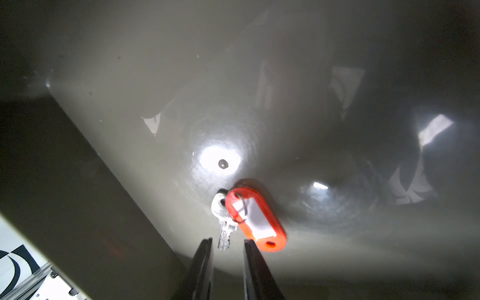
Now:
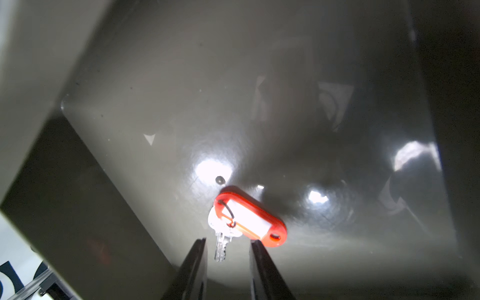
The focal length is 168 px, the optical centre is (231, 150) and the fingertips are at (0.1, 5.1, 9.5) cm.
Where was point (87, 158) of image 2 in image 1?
[80, 141]
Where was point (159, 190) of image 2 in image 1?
[157, 175]
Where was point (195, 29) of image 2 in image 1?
out of view
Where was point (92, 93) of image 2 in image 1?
[79, 68]
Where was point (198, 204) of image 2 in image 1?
[200, 190]
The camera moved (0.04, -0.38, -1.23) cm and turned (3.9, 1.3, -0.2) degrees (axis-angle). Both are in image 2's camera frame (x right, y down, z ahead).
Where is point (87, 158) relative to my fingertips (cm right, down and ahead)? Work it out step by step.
Match in image 1: (80, 141)
Lens distortion: small
Without the rotation = (80, 141) rotated by (-3.9, -1.3, 0.2) degrees = (73, 152)
Disparity in x = 73 − 87 = -14 px
Pixels from centre = 73 − 231 = -158 px
Depth = (focal length × move right − pixels from centre × move ahead) ÷ disparity = (168 × 0.04 − (-158) × (-1.23)) ÷ (-14) = (6.72 − 194.34) ÷ (-14) = -187.62 ÷ (-14) = 13.4 cm
Right of the camera = (x − centre x) × depth ÷ focal length = (87 − 231) × 13.4 ÷ 168 = -11.5 cm
Down from the camera = (y − centre y) × depth ÷ focal length = (158 − 150) × 13.4 ÷ 168 = 0.6 cm
Offset = (right, down, depth) − fingertips = (-11.5, 0.6, 13.4) − (0.1, 5.1, 9.5) = (-11.6, -4.5, 3.9) cm
Between the fingers? no
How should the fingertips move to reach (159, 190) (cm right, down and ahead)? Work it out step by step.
Match in image 1: (157, 175)
Lens distortion: small
Without the rotation = (157, 175) rotated by (-3.9, -1.3, 0.2) degrees = (151, 187)
Disparity in x = 151 − 159 = -8 px, too small to triangulate
Depth ≈ 12.3 cm
Right of the camera ≈ -5.3 cm
Down from the camera ≈ 2.7 cm
Offset = (right, down, depth) − fingertips = (-5.3, 2.7, 12.3) − (0.1, 5.1, 9.5) = (-5.4, -2.4, 2.8) cm
Between the fingers? no
